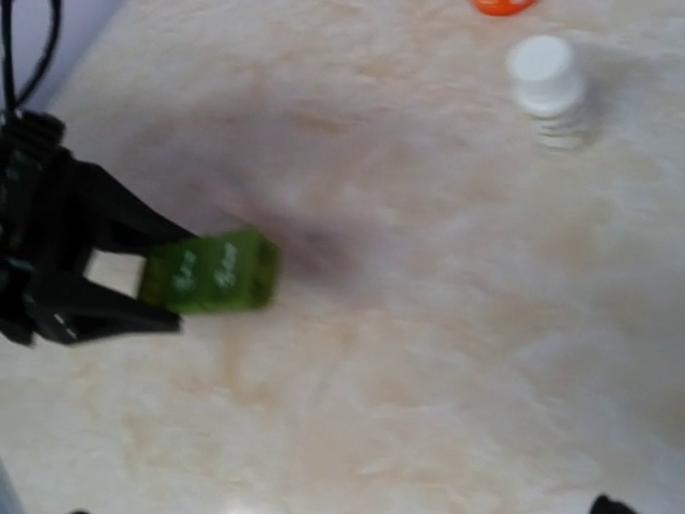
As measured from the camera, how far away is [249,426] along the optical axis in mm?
301

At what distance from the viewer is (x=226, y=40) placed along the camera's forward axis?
1.646 ft

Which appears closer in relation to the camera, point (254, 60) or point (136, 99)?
point (254, 60)

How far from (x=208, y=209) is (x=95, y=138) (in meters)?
0.247

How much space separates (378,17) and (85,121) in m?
0.382

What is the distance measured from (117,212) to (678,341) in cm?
28.3

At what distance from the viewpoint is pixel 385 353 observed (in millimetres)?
278

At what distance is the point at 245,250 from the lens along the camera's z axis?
0.847 feet

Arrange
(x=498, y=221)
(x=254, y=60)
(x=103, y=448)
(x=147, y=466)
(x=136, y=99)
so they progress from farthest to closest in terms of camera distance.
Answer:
(x=136, y=99) > (x=254, y=60) > (x=103, y=448) > (x=147, y=466) > (x=498, y=221)

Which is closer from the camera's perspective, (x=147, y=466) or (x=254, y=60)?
(x=147, y=466)

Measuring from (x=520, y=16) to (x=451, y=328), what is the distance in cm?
21.1

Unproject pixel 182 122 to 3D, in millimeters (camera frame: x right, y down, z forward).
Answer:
(-140, -122, 476)

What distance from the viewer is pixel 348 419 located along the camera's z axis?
0.895ft

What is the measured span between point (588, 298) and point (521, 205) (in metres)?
0.062

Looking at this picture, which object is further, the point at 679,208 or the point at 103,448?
the point at 103,448

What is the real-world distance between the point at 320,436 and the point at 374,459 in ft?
0.111

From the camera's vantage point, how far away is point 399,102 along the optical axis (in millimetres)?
349

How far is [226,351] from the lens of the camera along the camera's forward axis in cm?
33.3

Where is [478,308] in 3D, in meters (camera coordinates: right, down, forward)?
(0.069, 0.025, 0.263)

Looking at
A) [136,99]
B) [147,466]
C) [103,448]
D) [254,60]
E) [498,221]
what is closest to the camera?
[498,221]

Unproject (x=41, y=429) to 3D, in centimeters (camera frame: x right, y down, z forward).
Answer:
(-24.1, 14.0, 40.0)

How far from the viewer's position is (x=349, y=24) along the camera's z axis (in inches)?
16.29

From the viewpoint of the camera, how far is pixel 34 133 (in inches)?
7.83
